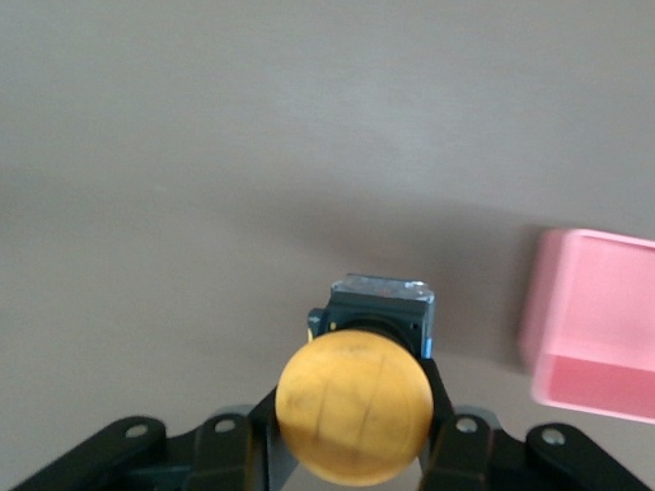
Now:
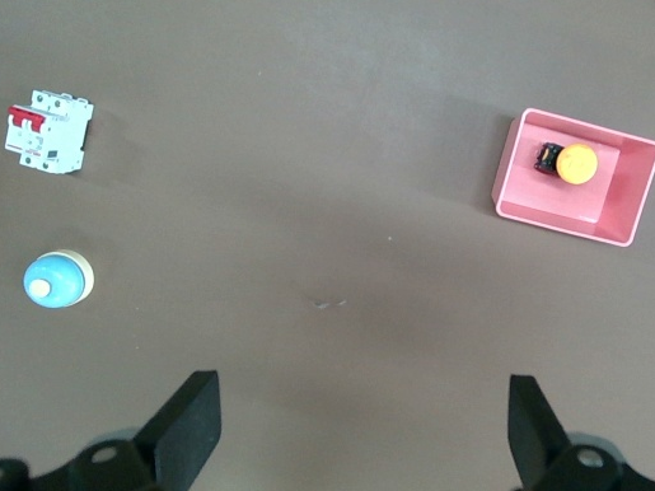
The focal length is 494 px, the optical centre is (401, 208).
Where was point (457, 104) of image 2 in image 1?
[459, 214]
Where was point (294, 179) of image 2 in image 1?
[220, 341]
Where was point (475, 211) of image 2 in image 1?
[497, 370]
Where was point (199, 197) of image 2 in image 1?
[80, 375]
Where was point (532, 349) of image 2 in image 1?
out of view
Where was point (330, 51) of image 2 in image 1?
[260, 148]
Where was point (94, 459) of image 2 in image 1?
on the gripper
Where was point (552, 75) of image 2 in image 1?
[601, 160]
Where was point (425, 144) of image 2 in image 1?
[415, 276]
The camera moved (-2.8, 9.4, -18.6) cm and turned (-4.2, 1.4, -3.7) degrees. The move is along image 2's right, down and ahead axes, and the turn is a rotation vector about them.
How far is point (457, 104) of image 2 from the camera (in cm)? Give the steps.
Same point in image 1: (459, 214)
Lens distortion: small
With the camera's turn undone = (459, 214) rotated by (4.2, -1.4, 3.7) degrees = (448, 181)
Parallax in y = 181 − 104 = 77 px
Pixels from centre = 181 − 208 = -27 px
Depth = (focal length × move down − pixels from centre × move ahead) / parallax = (494 × 9.4 − (-27) × (-18.6)) / 77 = (4643.6 − 502.2) / 77 = 4141.4 / 77 = 53.8 cm
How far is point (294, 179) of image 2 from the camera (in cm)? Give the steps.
Same point in image 1: (220, 341)
Lens distortion: small
With the camera's turn undone = (220, 341) rotated by (4.2, -1.4, 3.7) degrees = (202, 292)
Parallax in y = 292 − 179 = 113 px
Pixels from centre = 292 − 208 = 84 px
Depth = (focal length × move down − pixels from centre × move ahead) / parallax = (494 × 9.4 − 84 × (-18.6)) / 113 = (4643.6 − (-1562.4)) / 113 = 6206 / 113 = 54.9 cm
